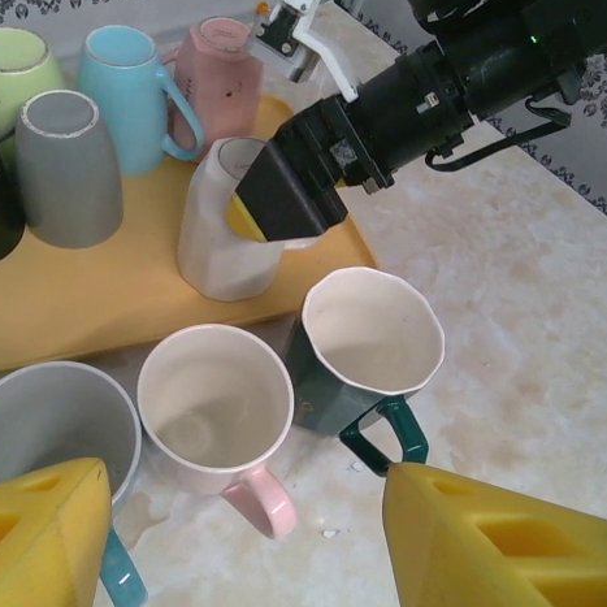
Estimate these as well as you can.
If something is placed just right of the pink mug at 219,77 in the picture, is it on the side of the pink mug at 219,77 that faces the grey mug at 65,155? Format: JSON
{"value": "no"}
A list of the two items meant to run from left to right was accidentally written right to left. Which item heads that mistaken list, the blue mug at 124,74 or the pink mug at 219,77? Format: JSON
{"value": "the pink mug"}
Suppose two grippers wait at opposite side edges of the image. Which one, right or left, has the longer reach to the grey mug at 65,155? Format: JSON
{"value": "right"}
